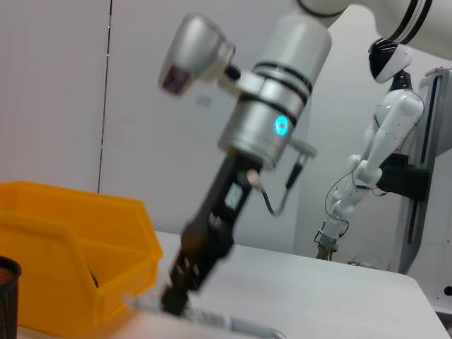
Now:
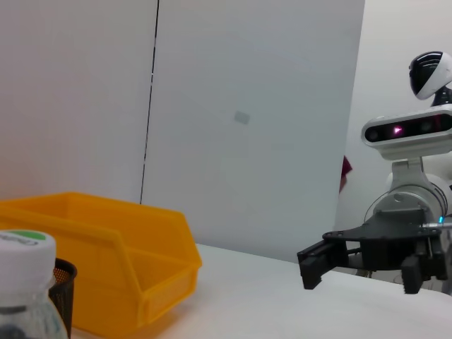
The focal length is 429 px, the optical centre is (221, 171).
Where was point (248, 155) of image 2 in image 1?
[211, 139]
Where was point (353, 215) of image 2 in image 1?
[315, 198]
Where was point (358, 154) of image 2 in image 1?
[323, 137]
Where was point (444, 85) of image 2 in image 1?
[402, 69]
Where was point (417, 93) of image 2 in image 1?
[375, 77]
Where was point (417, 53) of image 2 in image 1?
[376, 38]
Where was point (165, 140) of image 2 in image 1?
[123, 124]
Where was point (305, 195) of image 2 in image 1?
[268, 180]
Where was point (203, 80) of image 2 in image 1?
[162, 61]
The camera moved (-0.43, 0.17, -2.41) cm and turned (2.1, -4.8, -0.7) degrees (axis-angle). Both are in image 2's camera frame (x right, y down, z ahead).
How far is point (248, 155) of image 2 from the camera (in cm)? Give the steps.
Same point in image 1: (211, 139)
Lens distortion: small
Corrected for the turn = (211, 139) rotated by (-2.1, 4.8, 0.7) degrees = (247, 155)
Shift in x = 247 - 248 = -1 px, too small to triangulate
Depth by eye ≈ 84.0 cm
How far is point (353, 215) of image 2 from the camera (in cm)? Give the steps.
Same point in image 1: (315, 198)
Lens distortion: small
Corrected for the turn = (315, 198) rotated by (-2.1, 4.8, 0.7) degrees = (353, 216)
Shift in y = 216 - 215 = 1 px, too small to triangulate
Depth by eye ≈ 228.9 cm
